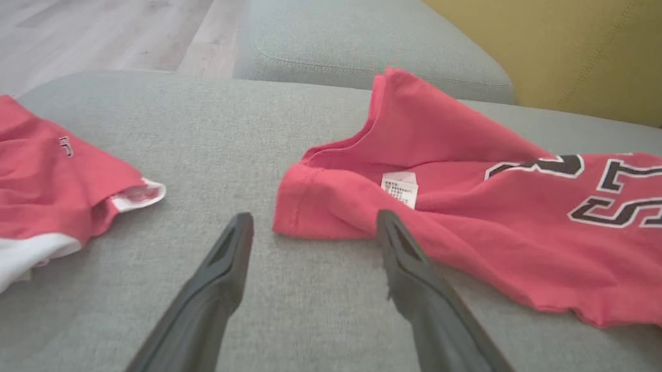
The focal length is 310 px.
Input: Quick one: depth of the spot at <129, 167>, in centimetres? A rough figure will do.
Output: The depth of the spot at <129, 167> is 21cm.
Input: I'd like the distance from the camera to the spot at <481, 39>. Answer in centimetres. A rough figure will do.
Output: Relative to the camera, the spot at <481, 39> sits at a depth of 83cm.
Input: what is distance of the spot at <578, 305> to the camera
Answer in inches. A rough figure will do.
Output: The depth of the spot at <578, 305> is 8in.
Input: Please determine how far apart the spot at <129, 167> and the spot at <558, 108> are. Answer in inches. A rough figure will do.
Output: distance from the spot at <129, 167> to the spot at <558, 108> is roughly 29in
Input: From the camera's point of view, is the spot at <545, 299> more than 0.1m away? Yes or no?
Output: yes
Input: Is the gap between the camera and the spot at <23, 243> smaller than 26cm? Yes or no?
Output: yes
